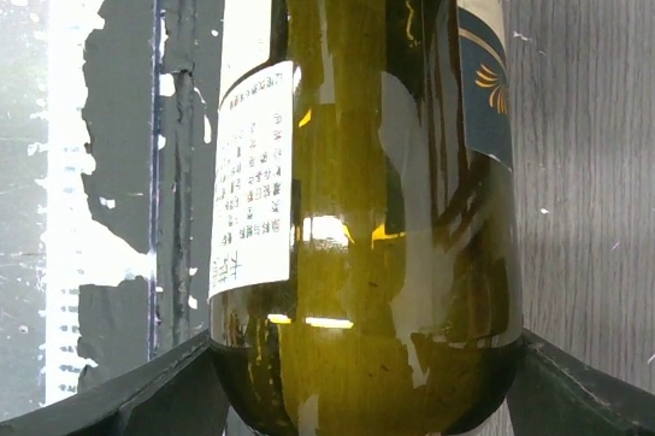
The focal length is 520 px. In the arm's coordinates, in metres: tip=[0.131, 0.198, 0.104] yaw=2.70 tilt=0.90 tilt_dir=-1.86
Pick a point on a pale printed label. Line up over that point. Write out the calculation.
Pale printed label: pixel (249, 261)
Spot straight below the gripper: (366, 337)
Error right in the image ≈ -0.014 m
Error up in the image ≈ 0.020 m
Image right, in the arm's axes = (cos(yaw), sin(yaw)) = (cos(2.70), sin(2.70)) = (-0.904, 0.427)
Image up, in the arm's axes = (-sin(yaw), cos(yaw)) = (-0.427, -0.904)
Move = error right × image right + error up × image up = -0.014 × (-0.904, 0.427) + 0.020 × (-0.427, -0.904) = (0.004, -0.024) m
Goal = tip + move = (0.131, 0.198) + (0.004, -0.024) = (0.135, 0.174) m
Distance to move = √(0.004² + (-0.024)²) = 0.024 m
Lined up already (within 0.02 m)? 0.024 ≥ 0.02, so no
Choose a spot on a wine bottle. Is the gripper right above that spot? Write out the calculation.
Wine bottle: pixel (366, 271)
Spot straight below the gripper: (366, 337)
Error right in the image ≈ 0.010 m
Error up in the image ≈ 0.018 m
Image right, in the arm's axes = (cos(yaw), sin(yaw)) = (cos(2.70), sin(2.70)) = (-0.904, 0.427)
Image up, in the arm's axes = (-sin(yaw), cos(yaw)) = (-0.427, -0.904)
Move = error right × image right + error up × image up = 0.010 × (-0.904, 0.427) + 0.018 × (-0.427, -0.904) = (-0.017, -0.012) m
Goal = tip + move = (0.131, 0.198) + (-0.017, -0.012) = (0.114, 0.186) m
Distance to move = √((-0.017)² + (-0.012)²) = 0.021 m
Lined up (within 0.02 m)? 0.021 ≥ 0.02, so no
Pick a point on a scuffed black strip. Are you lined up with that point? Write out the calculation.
Scuffed black strip: pixel (114, 316)
Spot straight below the gripper: (366, 337)
Error right in the image ≈ -0.158 m
Error up in the image ≈ -0.003 m
Image right, in the arm's axes = (cos(yaw), sin(yaw)) = (cos(2.70), sin(2.70)) = (-0.904, 0.427)
Image up, in the arm's axes = (-sin(yaw), cos(yaw)) = (-0.427, -0.904)
Move = error right × image right + error up × image up = -0.158 × (-0.904, 0.427) + (-0.003) × (-0.427, -0.904) = (0.144, -0.065) m
Goal = tip + move = (0.131, 0.198) + (0.144, -0.065) = (0.275, 0.133) m
Distance to move = √(0.144² + (-0.065)²) = 0.158 m
Lined up (within 0.02 m)? 0.158 ≥ 0.02, so no
